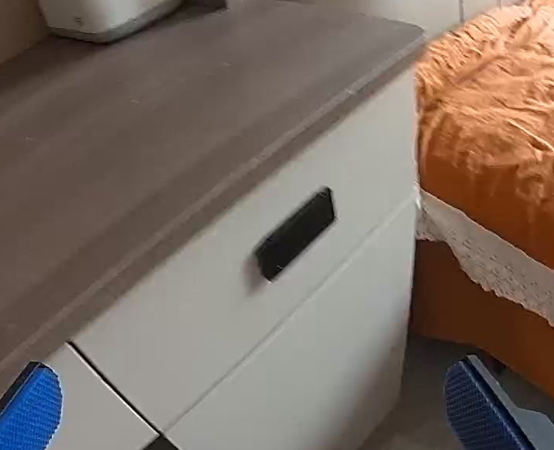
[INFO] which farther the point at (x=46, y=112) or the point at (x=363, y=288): The point at (x=363, y=288)
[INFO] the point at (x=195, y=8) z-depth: 45.3 cm
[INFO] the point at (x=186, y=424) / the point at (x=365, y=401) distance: 38.8 cm
